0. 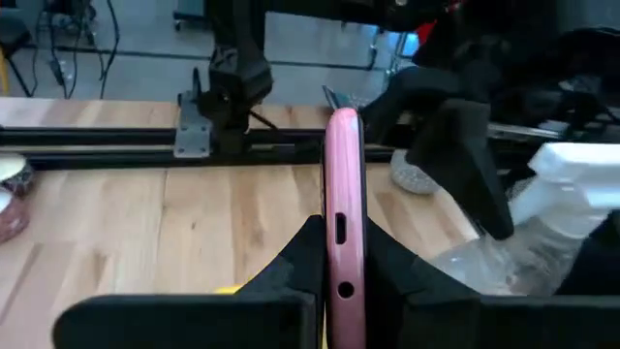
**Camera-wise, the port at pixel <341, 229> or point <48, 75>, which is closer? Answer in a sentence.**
In the comparison between the port at pixel <341, 229> and point <48, 75>, the closer to the camera is the port at pixel <341, 229>.

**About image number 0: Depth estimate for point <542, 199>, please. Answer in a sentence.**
The distance from the camera to point <542, 199> is 171 mm.

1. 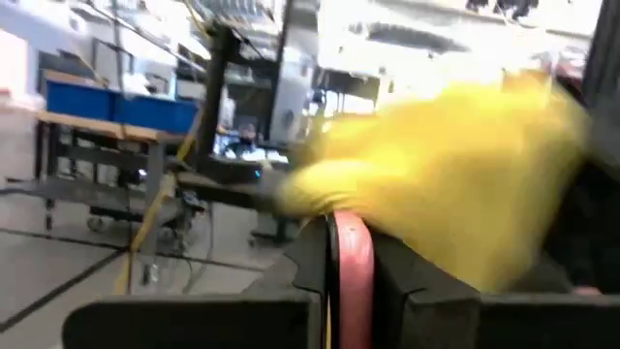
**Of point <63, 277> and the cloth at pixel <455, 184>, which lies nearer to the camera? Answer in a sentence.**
Comparing point <63, 277> and the cloth at pixel <455, 184>, the smaller distance from the camera belongs to the cloth at pixel <455, 184>.

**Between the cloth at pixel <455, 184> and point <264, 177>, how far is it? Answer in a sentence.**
Point <264, 177> and the cloth at pixel <455, 184> are 774 mm apart.

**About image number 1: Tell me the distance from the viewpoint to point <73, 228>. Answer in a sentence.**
Point <73, 228> sits 2945 mm from the camera.

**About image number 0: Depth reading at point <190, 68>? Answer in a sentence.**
Point <190, 68> lies at roughly 2252 mm from the camera.

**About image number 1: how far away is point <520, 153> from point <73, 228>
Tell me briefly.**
Straight-line distance, point <73, 228> to point <520, 153>: 3714 mm.

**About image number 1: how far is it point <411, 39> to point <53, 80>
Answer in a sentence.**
The vector from point <411, 39> to point <53, 80> has a length of 3587 mm.

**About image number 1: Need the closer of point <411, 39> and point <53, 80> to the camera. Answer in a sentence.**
Of point <411, 39> and point <53, 80>, the camera is closer to point <53, 80>.

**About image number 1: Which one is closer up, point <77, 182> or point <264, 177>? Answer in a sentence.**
Looking at point <77, 182> and point <264, 177>, the camera sits closer to point <264, 177>.

